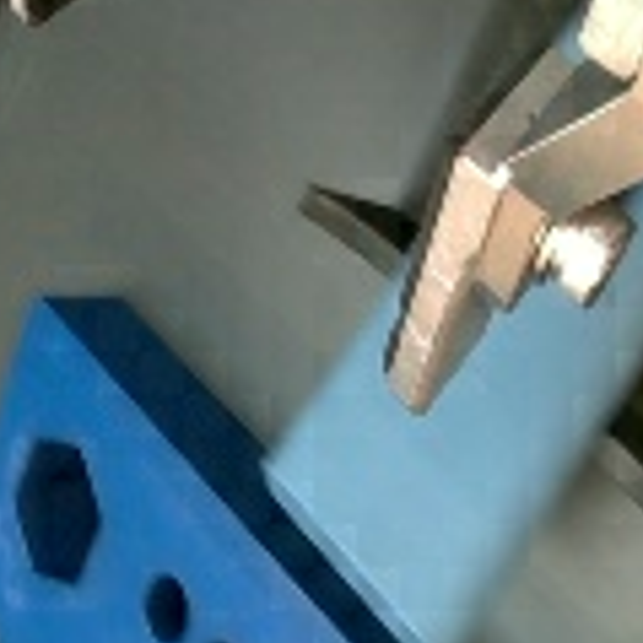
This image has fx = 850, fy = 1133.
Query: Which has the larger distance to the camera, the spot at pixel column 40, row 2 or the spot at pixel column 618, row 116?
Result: the spot at pixel column 40, row 2
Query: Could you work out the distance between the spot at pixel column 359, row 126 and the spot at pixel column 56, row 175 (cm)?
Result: around 14.4 cm
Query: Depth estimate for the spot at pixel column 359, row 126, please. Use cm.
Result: around 30.8 cm
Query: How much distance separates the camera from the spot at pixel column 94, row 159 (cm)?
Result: around 35.8 cm
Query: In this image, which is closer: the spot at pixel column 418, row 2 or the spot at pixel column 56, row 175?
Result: the spot at pixel column 418, row 2
